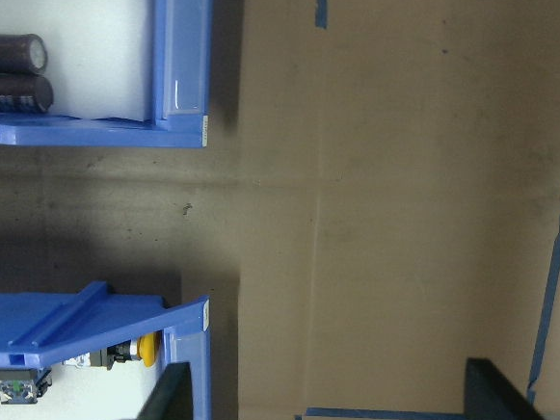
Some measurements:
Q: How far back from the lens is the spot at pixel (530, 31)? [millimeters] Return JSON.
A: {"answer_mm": 379}
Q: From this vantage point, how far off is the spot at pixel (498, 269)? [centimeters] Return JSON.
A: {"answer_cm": 42.4}
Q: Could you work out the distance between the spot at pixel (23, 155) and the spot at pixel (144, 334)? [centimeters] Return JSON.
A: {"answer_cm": 20.4}
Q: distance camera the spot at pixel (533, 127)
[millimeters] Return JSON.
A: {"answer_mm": 396}
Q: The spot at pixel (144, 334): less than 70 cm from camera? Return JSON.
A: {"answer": true}
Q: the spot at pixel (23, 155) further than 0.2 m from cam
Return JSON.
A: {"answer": true}
